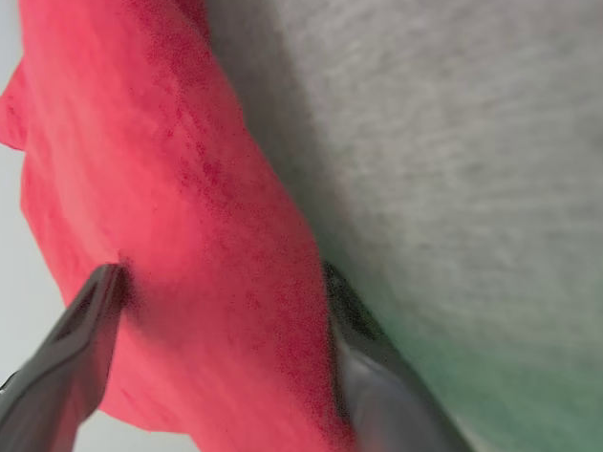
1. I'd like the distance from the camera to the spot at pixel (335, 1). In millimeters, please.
77 mm
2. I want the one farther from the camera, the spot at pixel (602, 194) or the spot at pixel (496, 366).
the spot at pixel (496, 366)
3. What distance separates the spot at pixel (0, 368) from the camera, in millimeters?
777 mm
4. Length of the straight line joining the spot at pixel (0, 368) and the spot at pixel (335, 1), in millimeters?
947 mm
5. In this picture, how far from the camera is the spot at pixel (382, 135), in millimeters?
80 mm
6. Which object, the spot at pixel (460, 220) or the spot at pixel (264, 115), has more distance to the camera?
the spot at pixel (264, 115)
